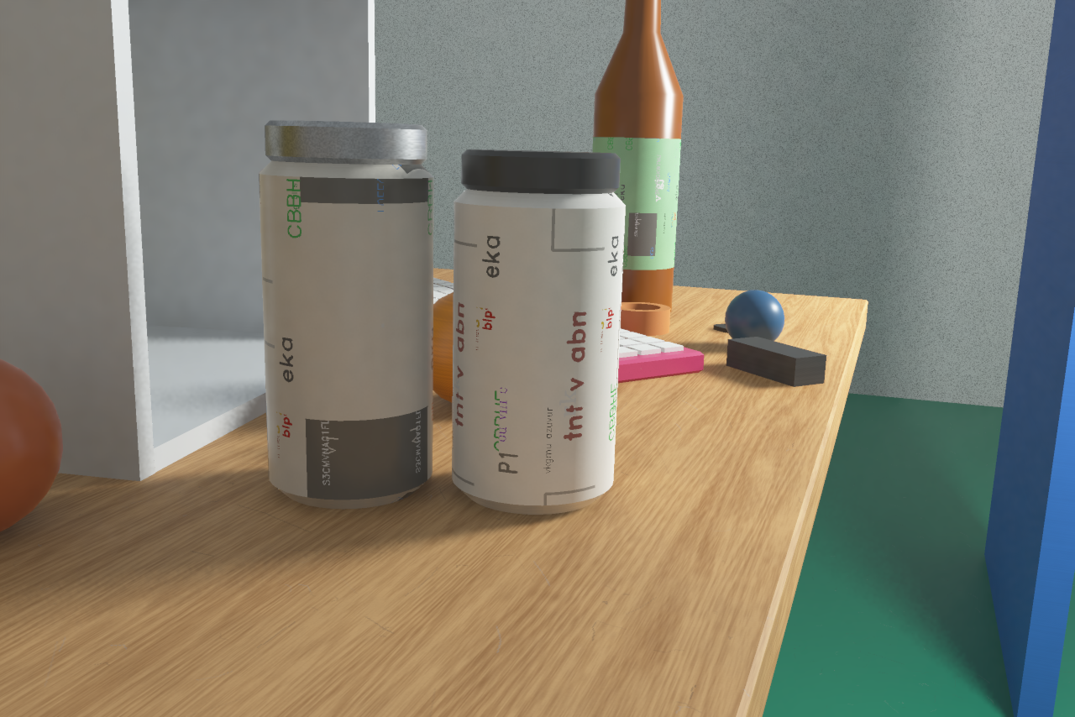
Which is farther from the spot the photo was taken from, the block seen at (776,361) or the jar seen at (348,311)? block
Need depth of the surface at (886,52) from the camera. (in cm) 340.9
ok so the ball seen at (754,316) and the surface at (675,300), which one is further away from the camera in this shot surface at (675,300)
what is the distance from camera to the surface at (928,644) minus the distance to the surface at (621,175)
(in cm) 96.5
So how far away from us is the surface at (1032,112) in this picture? (in cm) 331.2
Please report the distance between the lens and the surface at (579,25). (in cm) 370.2
